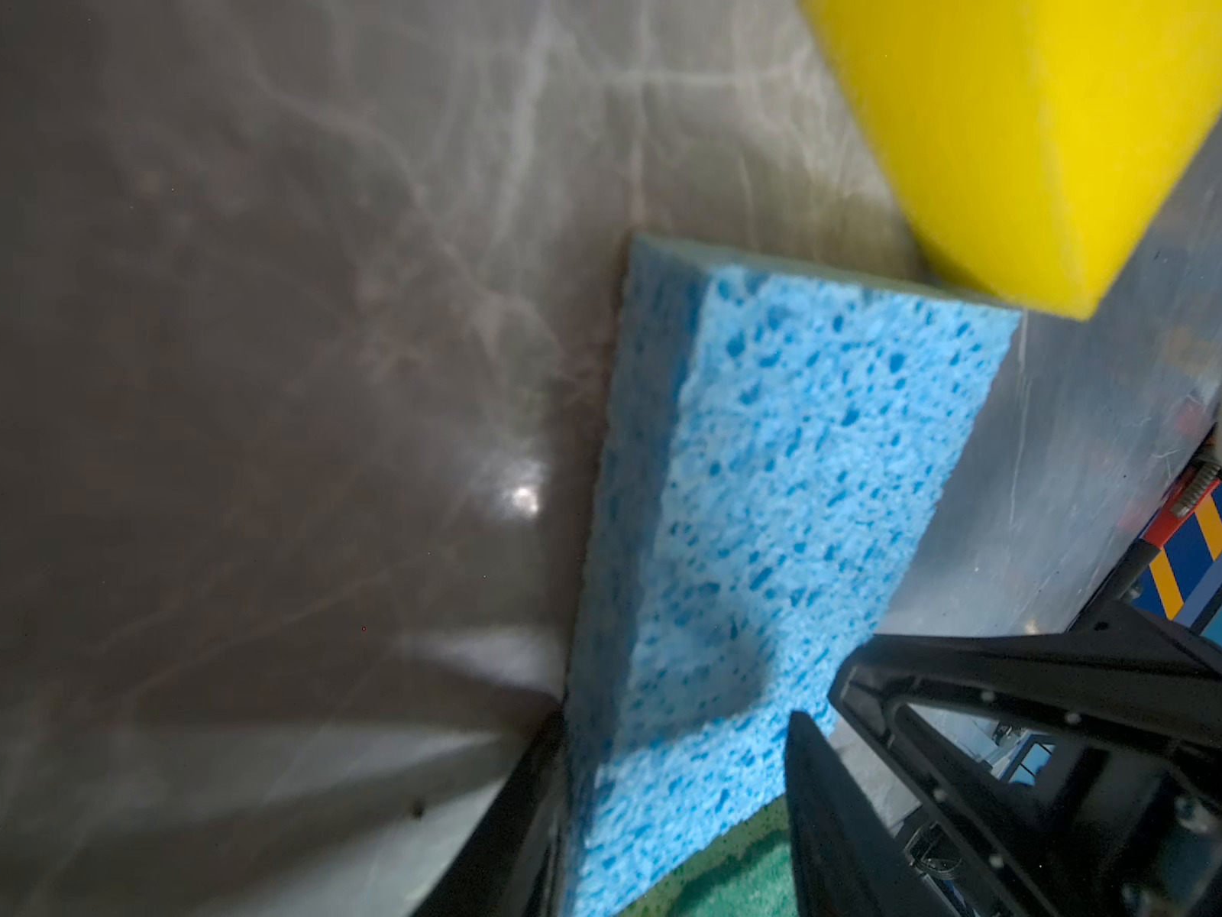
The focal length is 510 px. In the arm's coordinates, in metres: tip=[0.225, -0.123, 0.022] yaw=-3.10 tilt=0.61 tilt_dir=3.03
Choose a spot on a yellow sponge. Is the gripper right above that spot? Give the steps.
Yellow sponge: at (1036, 112)
Going straight down, the gripper lands at: (674, 747)
Gap right in the picture ~ 0.038 m
Gap up in the picture ~ 0.093 m
Picture right, in the arm's axes = (cos(yaw), sin(yaw)) = (cos(-3.10), sin(-3.10)) = (-0.999, -0.042)
Picture up, in the arm's axes = (-sin(yaw), cos(yaw)) = (0.042, -0.999)
Move = gap right * picture right + gap up * picture up = 0.038 * (-0.999, -0.042) + 0.093 * (0.042, -0.999) = (-0.034, -0.095) m
Target = tip + move = (0.225, -0.123) + (-0.034, -0.095) = (0.191, -0.218) m
Length of the move = sqrt((-0.034)**2 + (-0.095)**2) = 0.101 m
Lined up (within 0.02 m)? 0.101 >= 0.02, so no
